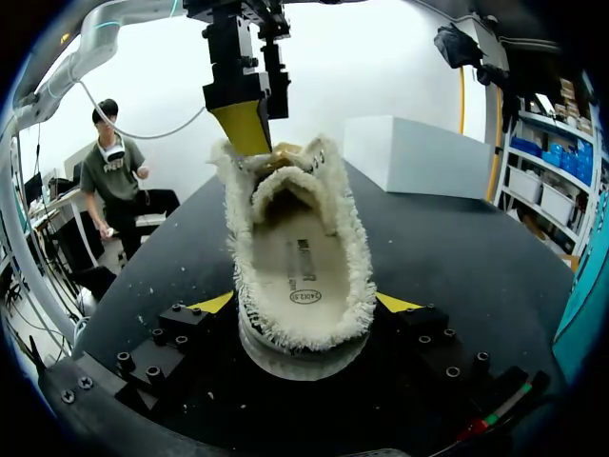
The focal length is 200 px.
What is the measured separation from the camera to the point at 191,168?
1402mm

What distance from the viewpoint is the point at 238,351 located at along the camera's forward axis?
90 mm

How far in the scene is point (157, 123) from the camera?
1.16 meters

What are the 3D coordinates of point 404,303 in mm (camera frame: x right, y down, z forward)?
(53, 41, 92)

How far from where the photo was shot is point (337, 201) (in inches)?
4.41

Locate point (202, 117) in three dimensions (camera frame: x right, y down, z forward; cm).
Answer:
(-78.7, -82.5, 122.6)

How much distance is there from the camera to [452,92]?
119.8 cm

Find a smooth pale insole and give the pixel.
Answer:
(300, 268)

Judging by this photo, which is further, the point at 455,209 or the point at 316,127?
the point at 316,127

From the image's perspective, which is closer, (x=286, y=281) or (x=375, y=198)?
(x=286, y=281)

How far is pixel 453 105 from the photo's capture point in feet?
4.13

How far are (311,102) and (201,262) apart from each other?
1.48 meters

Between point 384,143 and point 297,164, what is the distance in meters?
0.24

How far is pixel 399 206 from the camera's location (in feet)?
0.95

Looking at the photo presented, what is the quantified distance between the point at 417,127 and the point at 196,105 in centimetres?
154.5

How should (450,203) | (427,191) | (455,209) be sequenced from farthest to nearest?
(427,191)
(450,203)
(455,209)

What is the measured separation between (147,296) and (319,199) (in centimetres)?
15.8

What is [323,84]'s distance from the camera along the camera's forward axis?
1229 mm
